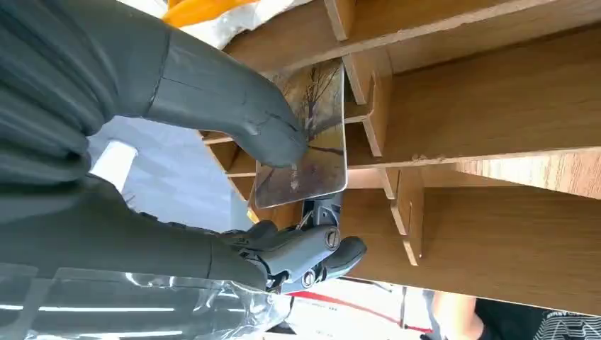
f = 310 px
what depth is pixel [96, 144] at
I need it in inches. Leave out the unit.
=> 107.0
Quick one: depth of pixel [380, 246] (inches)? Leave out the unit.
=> 8.4
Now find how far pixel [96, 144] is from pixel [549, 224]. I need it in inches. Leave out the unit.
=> 127.3
